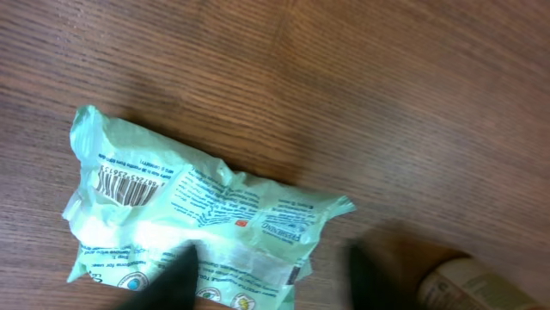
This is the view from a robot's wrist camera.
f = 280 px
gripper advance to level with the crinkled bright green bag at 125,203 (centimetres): 1.0
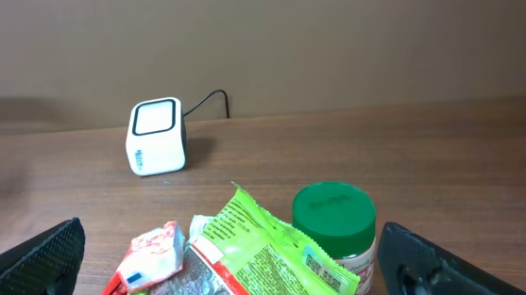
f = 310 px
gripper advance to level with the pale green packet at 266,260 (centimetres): 9.4
